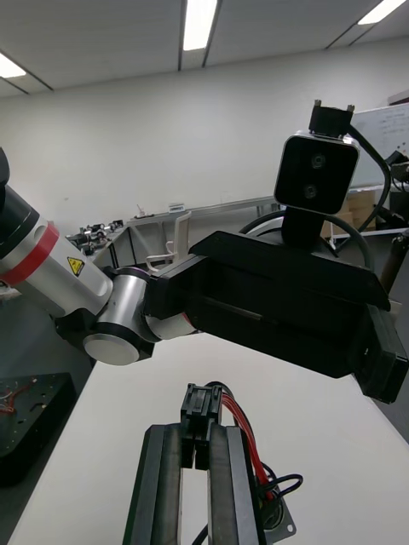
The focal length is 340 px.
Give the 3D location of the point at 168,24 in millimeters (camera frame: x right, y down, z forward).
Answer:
(-322, -2554, 3390)

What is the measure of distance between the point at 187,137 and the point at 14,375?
12.061ft

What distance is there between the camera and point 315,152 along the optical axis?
7.55 inches

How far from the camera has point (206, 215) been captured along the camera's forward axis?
4.913m

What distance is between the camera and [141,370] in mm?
1022

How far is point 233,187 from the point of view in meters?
4.843

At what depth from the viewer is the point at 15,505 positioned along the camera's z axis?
4.860ft

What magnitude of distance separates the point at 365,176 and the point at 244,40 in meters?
2.201

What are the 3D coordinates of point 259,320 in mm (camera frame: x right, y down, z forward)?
(36, 29, 205)

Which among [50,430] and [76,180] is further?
[76,180]

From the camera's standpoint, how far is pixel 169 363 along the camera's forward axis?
103.5 centimetres

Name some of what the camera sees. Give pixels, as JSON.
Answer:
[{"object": "plug", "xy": [201, 416]}]

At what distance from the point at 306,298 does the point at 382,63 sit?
5.675 m

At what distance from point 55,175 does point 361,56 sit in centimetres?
454.0

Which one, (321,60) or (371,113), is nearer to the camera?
(371,113)

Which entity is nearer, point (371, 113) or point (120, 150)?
point (371, 113)

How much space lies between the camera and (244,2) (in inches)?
125.77

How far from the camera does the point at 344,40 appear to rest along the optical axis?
4.334 m
